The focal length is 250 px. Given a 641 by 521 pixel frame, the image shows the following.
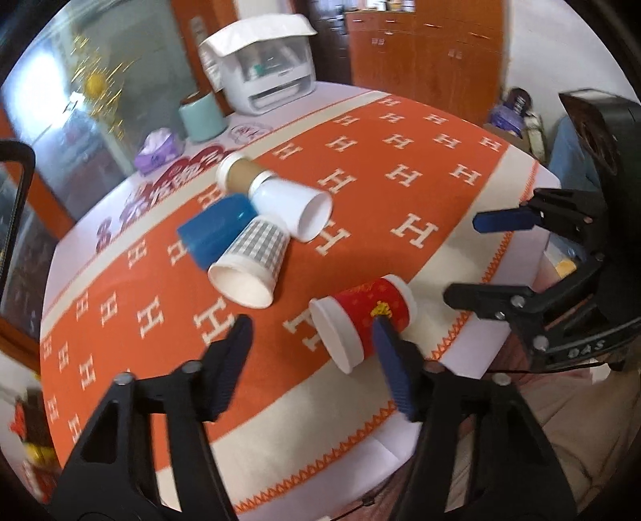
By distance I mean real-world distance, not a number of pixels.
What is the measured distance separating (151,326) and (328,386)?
24.3 cm

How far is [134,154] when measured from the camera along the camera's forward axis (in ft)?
2.000

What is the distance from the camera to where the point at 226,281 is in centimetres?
25.8

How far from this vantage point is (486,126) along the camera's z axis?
1192mm

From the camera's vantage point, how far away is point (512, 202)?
0.997ft

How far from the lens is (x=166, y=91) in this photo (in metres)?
0.549

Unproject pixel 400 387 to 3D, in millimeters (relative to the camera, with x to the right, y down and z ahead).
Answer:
(32, 49, 76)

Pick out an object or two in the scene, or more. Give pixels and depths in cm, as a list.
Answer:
- printer (264, 76): 54.2 cm
- red paper cup (362, 318): 18.0 cm

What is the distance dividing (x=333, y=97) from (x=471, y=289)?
707 mm

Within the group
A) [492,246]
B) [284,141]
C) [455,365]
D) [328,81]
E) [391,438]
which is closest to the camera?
[391,438]

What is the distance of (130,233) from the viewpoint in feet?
1.315

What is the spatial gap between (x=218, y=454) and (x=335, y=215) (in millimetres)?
327

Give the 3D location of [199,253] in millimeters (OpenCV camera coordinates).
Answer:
(-137, 1, 270)

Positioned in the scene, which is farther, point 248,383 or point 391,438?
point 248,383

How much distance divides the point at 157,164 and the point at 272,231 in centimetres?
52.2

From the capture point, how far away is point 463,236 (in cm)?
28.2

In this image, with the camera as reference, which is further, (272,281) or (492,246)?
(492,246)

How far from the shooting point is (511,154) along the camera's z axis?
382mm
